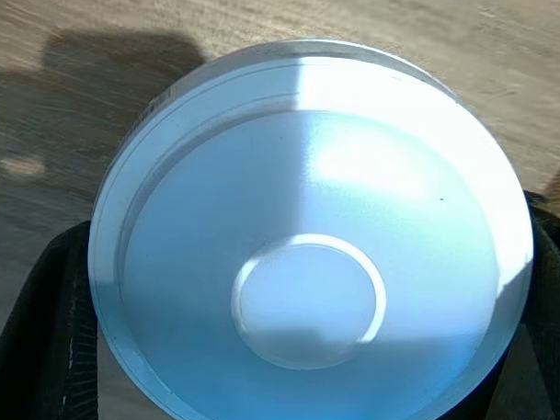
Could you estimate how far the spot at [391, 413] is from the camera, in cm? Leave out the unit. 9.7
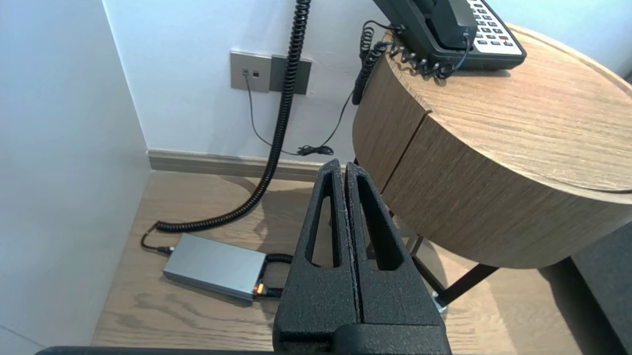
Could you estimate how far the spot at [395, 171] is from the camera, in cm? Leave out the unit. 38.7
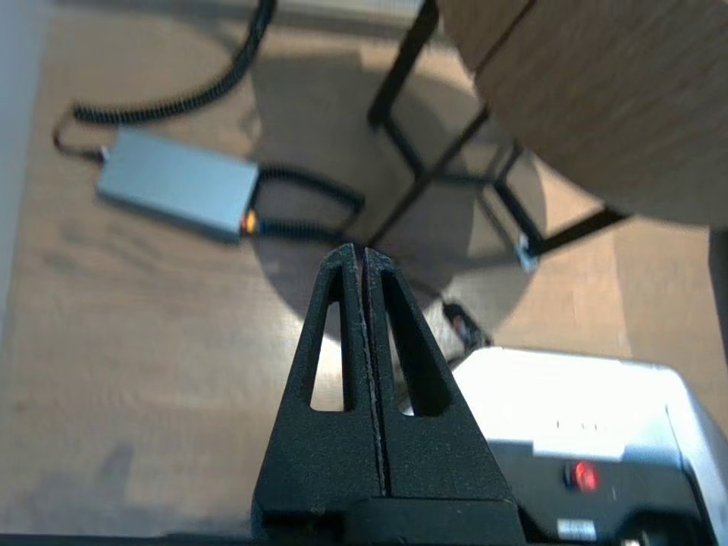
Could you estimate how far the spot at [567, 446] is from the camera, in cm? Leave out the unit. 53.1
